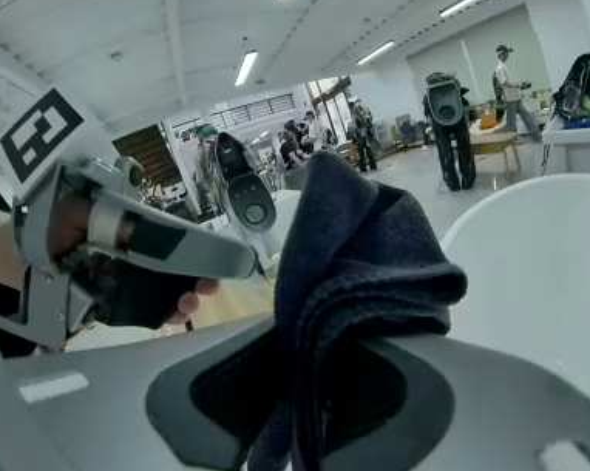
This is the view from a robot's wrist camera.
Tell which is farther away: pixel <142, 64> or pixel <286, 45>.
Farther: pixel <286, 45>
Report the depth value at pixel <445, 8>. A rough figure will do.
It's about 8 feet away.
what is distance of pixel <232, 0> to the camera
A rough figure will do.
Looks like 6 feet.
